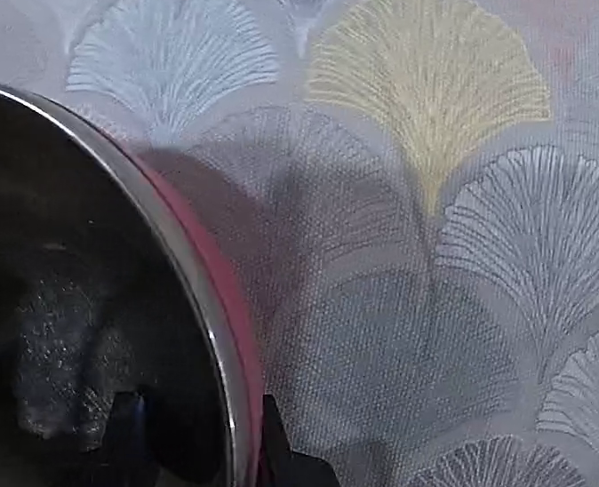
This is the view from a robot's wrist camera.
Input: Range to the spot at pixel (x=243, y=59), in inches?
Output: roughly 5.0 inches
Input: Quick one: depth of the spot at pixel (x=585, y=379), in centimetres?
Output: roughly 11.6 centimetres
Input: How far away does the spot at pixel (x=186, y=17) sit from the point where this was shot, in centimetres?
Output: roughly 12.9 centimetres
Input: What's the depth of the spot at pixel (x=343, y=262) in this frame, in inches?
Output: roughly 4.9 inches
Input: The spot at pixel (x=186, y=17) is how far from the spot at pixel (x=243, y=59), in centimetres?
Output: roughly 2.0 centimetres
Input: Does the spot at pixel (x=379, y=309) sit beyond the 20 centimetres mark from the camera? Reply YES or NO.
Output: NO
